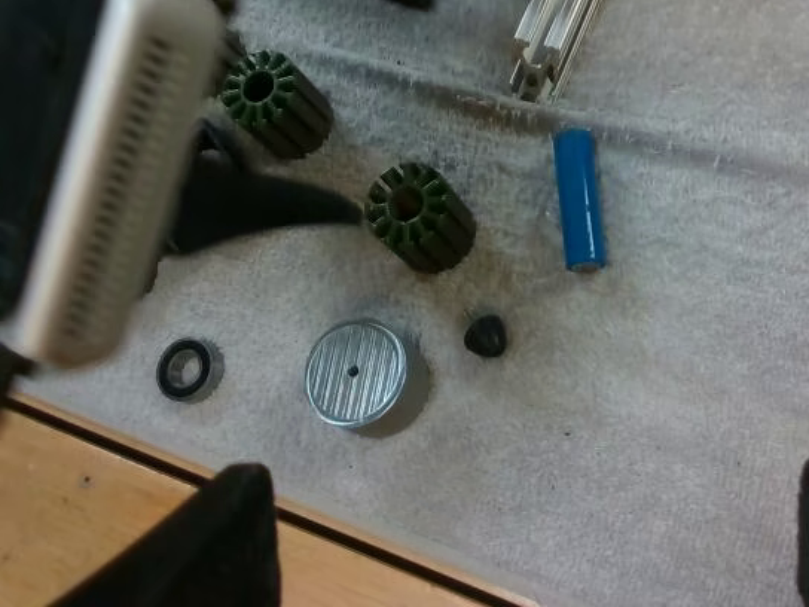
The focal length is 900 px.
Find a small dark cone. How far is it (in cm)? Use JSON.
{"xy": [485, 333], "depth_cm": 39.8}
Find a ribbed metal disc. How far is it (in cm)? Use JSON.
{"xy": [357, 372], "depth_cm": 39.4}
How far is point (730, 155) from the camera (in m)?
0.403
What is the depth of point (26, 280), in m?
0.174
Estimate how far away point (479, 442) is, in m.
0.398
